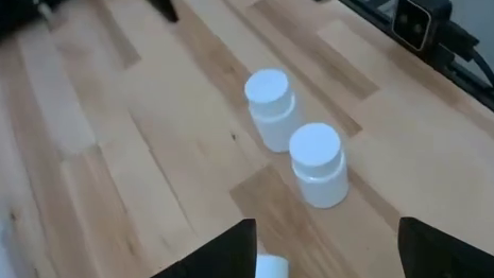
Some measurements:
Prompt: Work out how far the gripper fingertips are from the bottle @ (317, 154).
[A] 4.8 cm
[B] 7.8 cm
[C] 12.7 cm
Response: [C]

